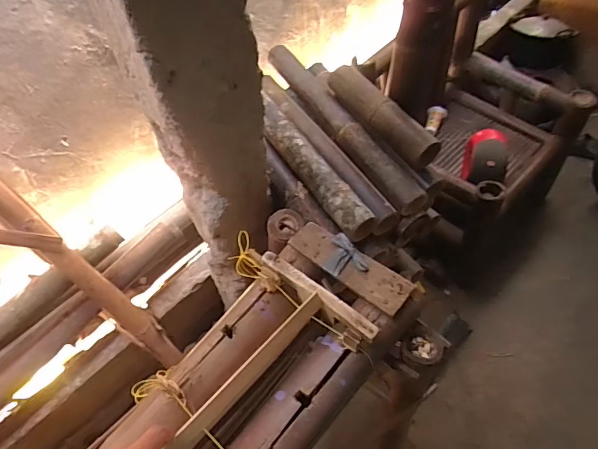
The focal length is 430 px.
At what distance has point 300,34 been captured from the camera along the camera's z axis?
1.767 metres

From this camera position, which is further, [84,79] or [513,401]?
[513,401]

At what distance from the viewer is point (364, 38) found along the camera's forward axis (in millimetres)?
1863

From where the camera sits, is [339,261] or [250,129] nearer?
[339,261]

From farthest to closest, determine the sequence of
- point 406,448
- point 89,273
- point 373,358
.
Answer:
point 406,448 > point 89,273 > point 373,358

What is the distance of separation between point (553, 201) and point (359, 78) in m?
1.252

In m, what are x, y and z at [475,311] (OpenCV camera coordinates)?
(0.645, 0.317, 1.577)

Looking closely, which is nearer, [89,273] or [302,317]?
[302,317]

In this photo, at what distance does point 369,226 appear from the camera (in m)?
0.875

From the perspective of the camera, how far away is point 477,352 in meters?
1.553

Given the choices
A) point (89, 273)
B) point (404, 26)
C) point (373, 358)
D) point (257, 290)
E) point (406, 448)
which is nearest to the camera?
point (373, 358)

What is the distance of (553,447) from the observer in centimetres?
141.8

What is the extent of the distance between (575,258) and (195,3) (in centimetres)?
170.8

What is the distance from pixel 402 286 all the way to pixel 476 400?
3.882 feet

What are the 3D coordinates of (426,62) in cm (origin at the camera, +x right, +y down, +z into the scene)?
(46.1, -58.8, 156.7)

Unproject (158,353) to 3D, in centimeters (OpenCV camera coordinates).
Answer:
(-35.3, 32.4, 108.5)

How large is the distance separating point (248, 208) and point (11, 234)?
480 mm

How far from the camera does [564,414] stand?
1477 millimetres

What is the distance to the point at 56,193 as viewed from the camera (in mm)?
1378

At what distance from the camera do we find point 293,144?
93.6 centimetres

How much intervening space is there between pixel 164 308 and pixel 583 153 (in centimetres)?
166.2

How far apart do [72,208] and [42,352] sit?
1.821ft

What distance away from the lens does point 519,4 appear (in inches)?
80.56
